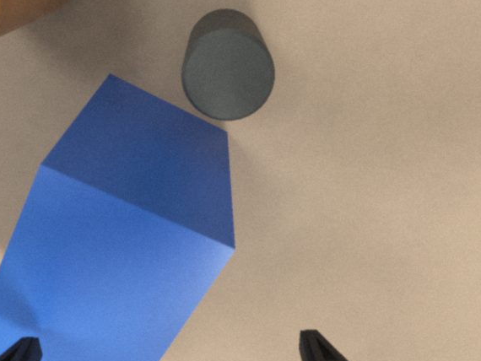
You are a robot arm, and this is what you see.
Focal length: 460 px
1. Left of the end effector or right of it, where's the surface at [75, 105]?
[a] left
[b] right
a
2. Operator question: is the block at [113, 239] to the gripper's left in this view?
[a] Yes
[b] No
a
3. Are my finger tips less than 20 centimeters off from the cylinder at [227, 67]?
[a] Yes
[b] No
a
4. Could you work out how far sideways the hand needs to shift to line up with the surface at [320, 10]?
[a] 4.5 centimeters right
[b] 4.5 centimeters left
a
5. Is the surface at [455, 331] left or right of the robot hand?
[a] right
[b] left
a
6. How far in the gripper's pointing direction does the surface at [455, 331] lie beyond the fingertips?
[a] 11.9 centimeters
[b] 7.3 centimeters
b
